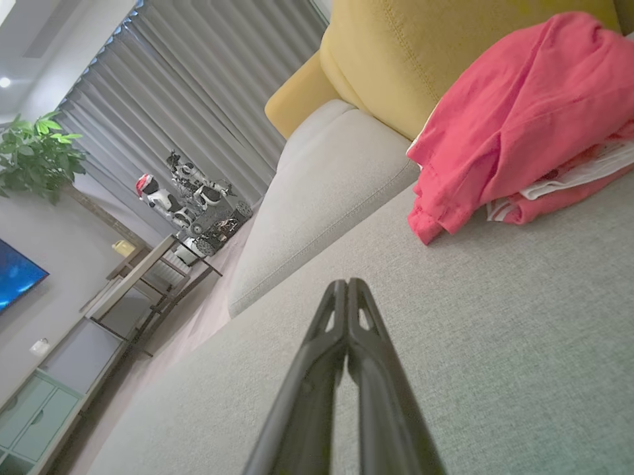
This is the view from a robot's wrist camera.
In this picture, how far from the camera is the garment at [535, 112]? Reply in plain English. -> About 0.19 m.
The leafy green plant at [33, 161] — depth? Reply in plain English. -> Somewhere near 2.92 m.
Check whether the distance from the camera to the rounded mustard-yellow cushion at [450, 52] exceeds 0.2 m. -> Yes
distance from camera to the surface at [629, 411]? Reply in plain English. -> Its depth is about 0.11 m.
Please report the distance between the lens and the surface at [153, 208]. Reply in plain English. -> Maybe 3.76 m.
Give me the depth of the surface at [93, 289]. Reply in plain English. -> The depth is 2.90 m.
Depth estimate for the surface at [618, 384], please. Reply in plain English. -> Maybe 0.12 m.
Depth to the surface at [107, 177], please. Reply in plain English. -> Roughly 3.86 m from the viewpoint.
